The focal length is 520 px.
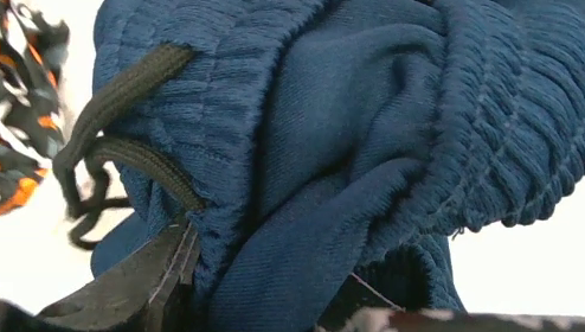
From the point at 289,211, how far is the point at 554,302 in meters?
0.319

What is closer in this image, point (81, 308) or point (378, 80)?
point (81, 308)

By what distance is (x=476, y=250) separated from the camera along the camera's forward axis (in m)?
0.352

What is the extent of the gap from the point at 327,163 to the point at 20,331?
0.072m

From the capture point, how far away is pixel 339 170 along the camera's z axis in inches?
4.01

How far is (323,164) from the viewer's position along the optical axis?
0.099m

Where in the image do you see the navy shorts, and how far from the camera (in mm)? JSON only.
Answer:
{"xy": [372, 78], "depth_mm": 101}

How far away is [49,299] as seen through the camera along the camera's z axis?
0.357 meters

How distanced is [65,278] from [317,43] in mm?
322

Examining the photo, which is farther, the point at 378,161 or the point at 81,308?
the point at 378,161

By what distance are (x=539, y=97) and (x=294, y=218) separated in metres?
0.058

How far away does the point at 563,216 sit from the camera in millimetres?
350

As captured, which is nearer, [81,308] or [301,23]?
[81,308]

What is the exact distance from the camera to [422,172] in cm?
10.0

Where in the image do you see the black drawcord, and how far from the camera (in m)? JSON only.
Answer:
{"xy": [111, 151], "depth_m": 0.104}

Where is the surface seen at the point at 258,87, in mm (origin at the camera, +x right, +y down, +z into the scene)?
(-6, -15, 95)

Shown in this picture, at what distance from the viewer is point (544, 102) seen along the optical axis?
0.356ft

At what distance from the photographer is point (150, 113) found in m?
0.103

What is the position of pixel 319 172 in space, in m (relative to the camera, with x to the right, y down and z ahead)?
(0.005, 0.001, 0.100)
